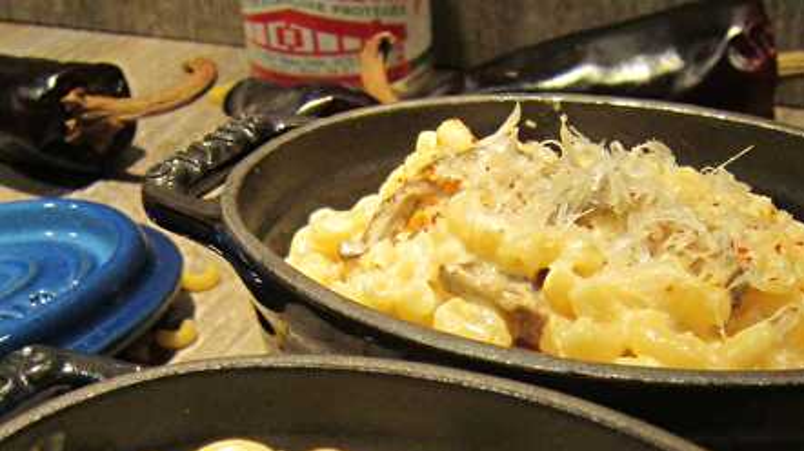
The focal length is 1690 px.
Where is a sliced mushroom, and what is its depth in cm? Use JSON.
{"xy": [501, 297], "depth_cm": 33.4}
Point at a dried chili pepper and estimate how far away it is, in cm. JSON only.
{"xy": [290, 99], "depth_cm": 47.6}
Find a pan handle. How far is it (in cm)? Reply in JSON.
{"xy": [202, 177], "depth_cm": 35.4}
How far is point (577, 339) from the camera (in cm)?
32.7
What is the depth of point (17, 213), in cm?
46.2
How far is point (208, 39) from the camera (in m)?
0.66
